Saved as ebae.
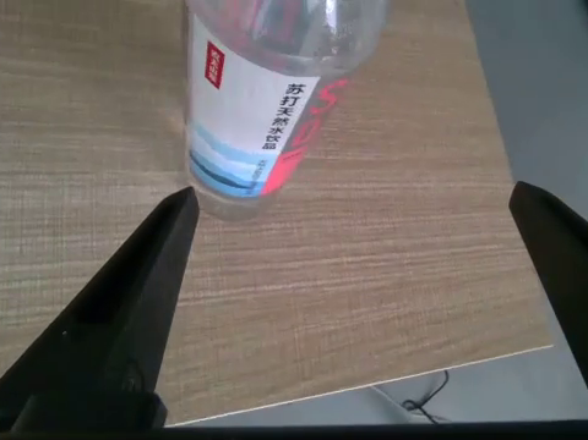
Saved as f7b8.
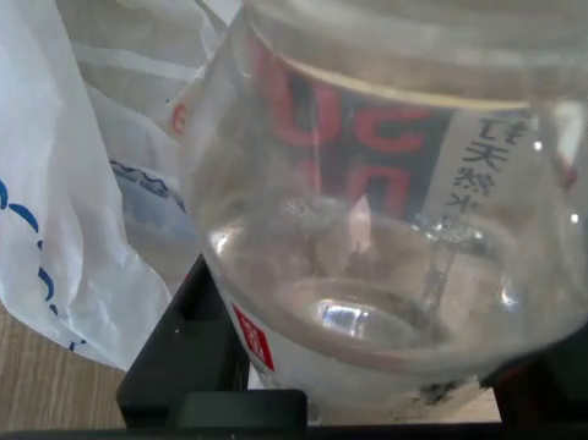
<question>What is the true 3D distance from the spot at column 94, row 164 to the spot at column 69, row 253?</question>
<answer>1.3 in</answer>
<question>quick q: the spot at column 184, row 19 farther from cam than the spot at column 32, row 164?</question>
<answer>Yes</answer>
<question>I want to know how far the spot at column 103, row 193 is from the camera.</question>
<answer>5.9 in</answer>
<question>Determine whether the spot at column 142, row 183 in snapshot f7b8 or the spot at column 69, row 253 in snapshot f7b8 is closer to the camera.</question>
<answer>The spot at column 69, row 253 in snapshot f7b8</answer>
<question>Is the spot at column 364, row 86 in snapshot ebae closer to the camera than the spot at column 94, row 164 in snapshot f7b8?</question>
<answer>No</answer>
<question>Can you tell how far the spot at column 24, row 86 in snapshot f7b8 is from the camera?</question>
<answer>4.6 in</answer>
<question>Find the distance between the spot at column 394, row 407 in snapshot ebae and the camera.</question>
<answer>37.8 in</answer>
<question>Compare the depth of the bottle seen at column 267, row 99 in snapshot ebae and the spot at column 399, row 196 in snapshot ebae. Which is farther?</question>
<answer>The spot at column 399, row 196 in snapshot ebae</answer>
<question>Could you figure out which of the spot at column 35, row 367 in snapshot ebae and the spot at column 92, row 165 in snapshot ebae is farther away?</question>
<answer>The spot at column 92, row 165 in snapshot ebae</answer>
